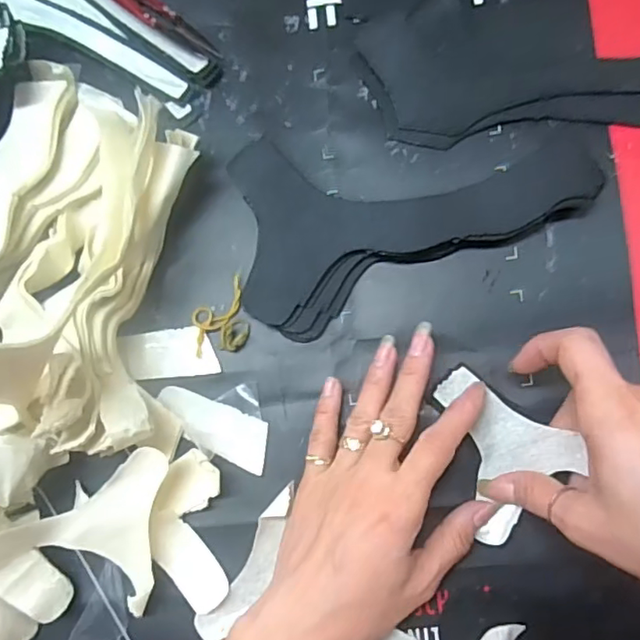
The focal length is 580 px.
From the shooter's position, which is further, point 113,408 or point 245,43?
point 245,43

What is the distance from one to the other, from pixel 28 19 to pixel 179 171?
137mm

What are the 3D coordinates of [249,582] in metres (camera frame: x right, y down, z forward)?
(-0.039, 0.144, 0.302)

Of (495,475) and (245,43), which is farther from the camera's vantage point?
(245,43)

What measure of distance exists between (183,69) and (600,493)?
0.313 meters

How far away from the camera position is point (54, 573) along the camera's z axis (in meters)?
0.301

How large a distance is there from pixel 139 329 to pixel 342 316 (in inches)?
4.58

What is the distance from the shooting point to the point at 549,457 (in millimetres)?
286

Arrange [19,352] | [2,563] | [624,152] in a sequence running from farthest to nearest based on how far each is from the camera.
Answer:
[624,152], [2,563], [19,352]

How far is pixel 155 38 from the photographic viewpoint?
358 millimetres

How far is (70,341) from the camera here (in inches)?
11.86

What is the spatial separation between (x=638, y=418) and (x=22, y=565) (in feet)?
0.997

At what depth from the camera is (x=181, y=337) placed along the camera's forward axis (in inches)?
12.91

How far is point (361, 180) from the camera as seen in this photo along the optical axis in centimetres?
33.7

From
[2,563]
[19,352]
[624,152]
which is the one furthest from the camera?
[624,152]

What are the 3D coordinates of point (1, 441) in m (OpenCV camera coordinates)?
(-0.159, 0.062, 0.289)

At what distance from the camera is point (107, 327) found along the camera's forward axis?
1.028 ft

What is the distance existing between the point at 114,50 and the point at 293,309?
186 millimetres

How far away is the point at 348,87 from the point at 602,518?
10.51 inches

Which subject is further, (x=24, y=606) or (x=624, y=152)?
(x=624, y=152)

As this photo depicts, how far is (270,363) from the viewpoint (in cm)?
32.6

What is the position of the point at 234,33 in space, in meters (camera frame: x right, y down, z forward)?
(-0.049, -0.163, 0.362)

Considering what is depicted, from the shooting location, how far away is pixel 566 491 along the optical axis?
26.0 cm
